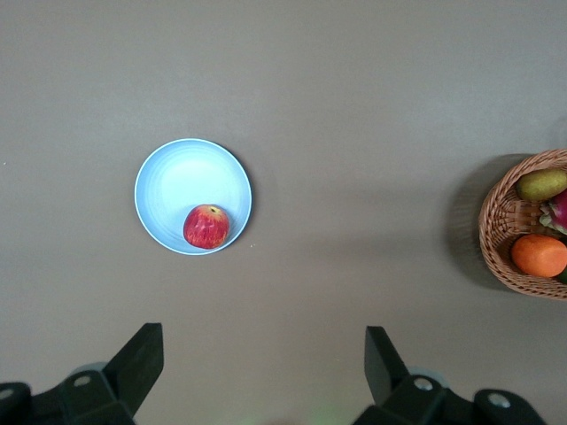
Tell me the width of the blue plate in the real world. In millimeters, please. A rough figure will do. 196
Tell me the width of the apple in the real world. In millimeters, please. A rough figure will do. 72
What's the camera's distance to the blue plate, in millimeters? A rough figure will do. 590
